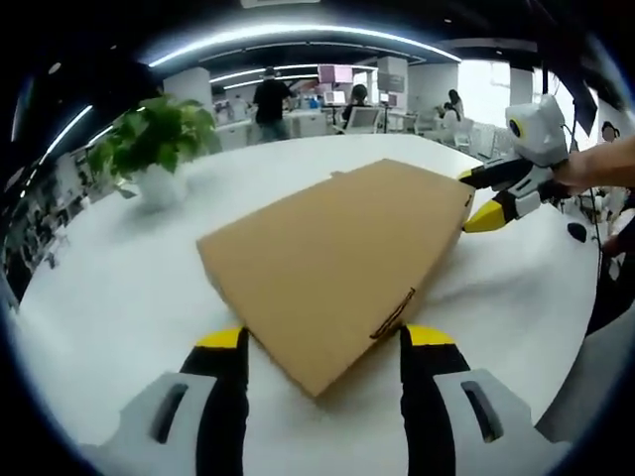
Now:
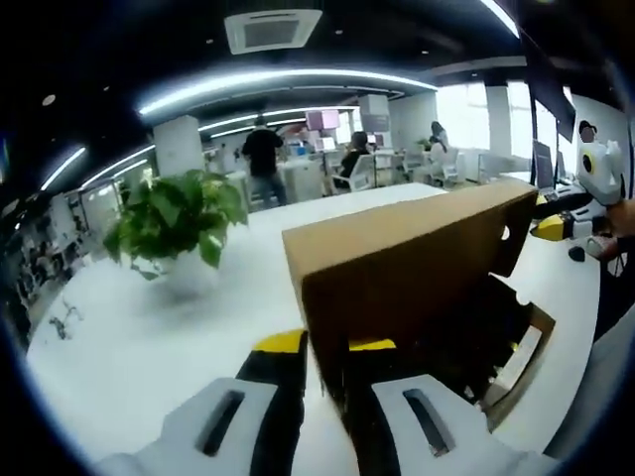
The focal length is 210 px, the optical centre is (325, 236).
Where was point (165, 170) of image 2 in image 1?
hidden
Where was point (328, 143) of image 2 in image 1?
[339, 97]
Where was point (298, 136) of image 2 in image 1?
[313, 91]
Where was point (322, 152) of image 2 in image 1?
[332, 105]
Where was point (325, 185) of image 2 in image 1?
hidden
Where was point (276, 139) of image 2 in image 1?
[284, 89]
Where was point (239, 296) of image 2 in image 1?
[196, 206]
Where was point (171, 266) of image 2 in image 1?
[142, 179]
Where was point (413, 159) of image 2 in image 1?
[425, 123]
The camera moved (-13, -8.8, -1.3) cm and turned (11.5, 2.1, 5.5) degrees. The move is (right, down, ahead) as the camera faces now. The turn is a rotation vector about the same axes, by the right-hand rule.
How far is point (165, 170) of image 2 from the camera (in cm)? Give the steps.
Same point in image 1: hidden, so can't triangulate
Estimated depth ~ 395.8 cm
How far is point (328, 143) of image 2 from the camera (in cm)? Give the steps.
Same point in image 1: (339, 97)
Lens distortion: too large to triangulate
Estimated depth ~ 330.0 cm
